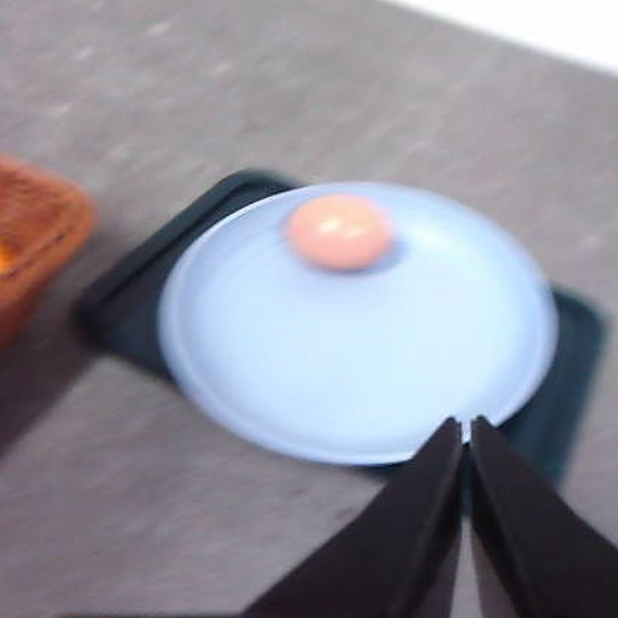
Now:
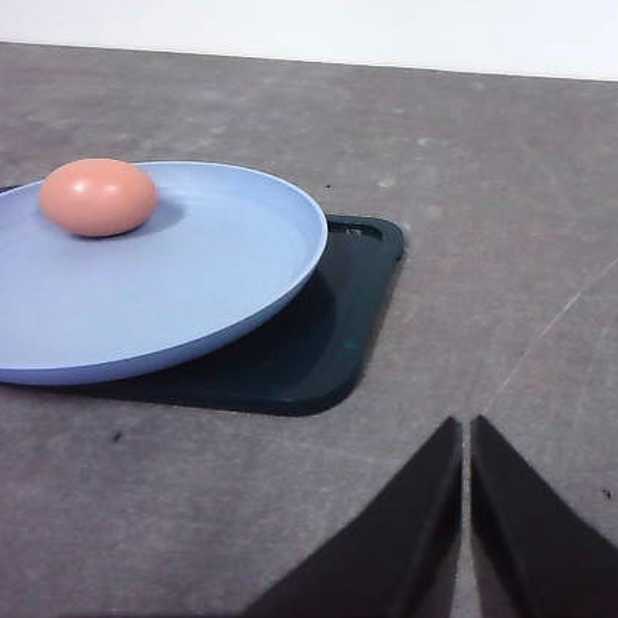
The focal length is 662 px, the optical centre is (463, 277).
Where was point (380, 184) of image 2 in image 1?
[587, 242]
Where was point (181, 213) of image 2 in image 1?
[405, 253]
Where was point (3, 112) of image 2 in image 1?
[239, 52]
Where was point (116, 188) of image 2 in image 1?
[370, 232]
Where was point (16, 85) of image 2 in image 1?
[249, 15]
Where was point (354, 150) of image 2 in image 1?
[562, 186]
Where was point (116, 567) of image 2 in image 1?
out of view
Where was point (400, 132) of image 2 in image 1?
[607, 170]
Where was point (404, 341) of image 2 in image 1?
[601, 461]
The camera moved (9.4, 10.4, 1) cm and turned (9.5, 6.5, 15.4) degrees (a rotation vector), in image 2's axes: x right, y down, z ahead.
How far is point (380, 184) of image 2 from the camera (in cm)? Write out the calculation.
In image 1: (587, 242)
Lens distortion: small
Without the rotation = (587, 242) rotated by (-9.5, -6.5, -15.4) degrees = (512, 329)
Parallax in y = 329 - 184 = 145 px
Pixels from centre = 329 - 277 = 52 px
Depth = (focal length * move down - pixels from centre * move ahead) / parallax = (662 * 10.4 - 52 * 1) / 145 = (6884.8 - 52) / 145 = 6832.8 / 145 = 47.1 cm
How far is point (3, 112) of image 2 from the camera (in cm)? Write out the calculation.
In image 1: (239, 52)
Lens distortion: small
Without the rotation = (239, 52) rotated by (-9.5, -6.5, -15.4) degrees = (123, 237)
Parallax in y = 237 - 112 = 125 px
Pixels from centre = 237 - 277 = -40 px
Depth = (focal length * move down - pixels from centre * move ahead) / parallax = (662 * 10.4 - (-40) * 1) / 125 = (6884.8 - (-40)) / 125 = 6924.8 / 125 = 55.4 cm
